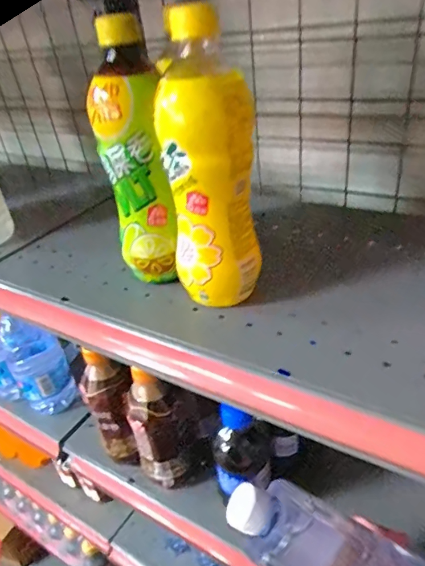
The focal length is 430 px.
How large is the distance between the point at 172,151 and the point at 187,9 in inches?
3.19

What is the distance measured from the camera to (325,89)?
55.2 cm

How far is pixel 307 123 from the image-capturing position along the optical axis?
0.536m

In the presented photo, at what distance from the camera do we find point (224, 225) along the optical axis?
1.015ft

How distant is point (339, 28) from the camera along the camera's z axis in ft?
1.690

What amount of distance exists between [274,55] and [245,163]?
299mm

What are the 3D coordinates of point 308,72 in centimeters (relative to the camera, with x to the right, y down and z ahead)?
(11.7, -25.7, 52.6)

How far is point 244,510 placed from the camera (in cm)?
31.6

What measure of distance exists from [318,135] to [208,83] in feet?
1.106

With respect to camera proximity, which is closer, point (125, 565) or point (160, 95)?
point (160, 95)

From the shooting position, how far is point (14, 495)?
3.572ft

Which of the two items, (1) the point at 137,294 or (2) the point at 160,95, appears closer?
(2) the point at 160,95

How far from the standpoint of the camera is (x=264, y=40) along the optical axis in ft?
1.643

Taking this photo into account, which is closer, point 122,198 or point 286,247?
point 122,198

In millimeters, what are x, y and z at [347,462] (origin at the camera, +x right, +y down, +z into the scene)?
(156, 208, 499)

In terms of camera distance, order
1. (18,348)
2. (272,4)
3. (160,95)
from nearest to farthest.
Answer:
1. (160,95)
2. (272,4)
3. (18,348)

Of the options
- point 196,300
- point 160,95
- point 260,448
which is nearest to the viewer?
point 160,95

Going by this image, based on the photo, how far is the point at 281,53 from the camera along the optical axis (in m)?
0.521

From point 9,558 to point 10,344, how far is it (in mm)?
1231

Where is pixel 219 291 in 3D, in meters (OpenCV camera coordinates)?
(0.006, 0.006, 0.337)

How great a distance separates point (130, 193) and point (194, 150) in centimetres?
8.9

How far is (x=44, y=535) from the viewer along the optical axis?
1090 mm

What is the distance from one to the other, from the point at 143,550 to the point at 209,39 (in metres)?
0.792
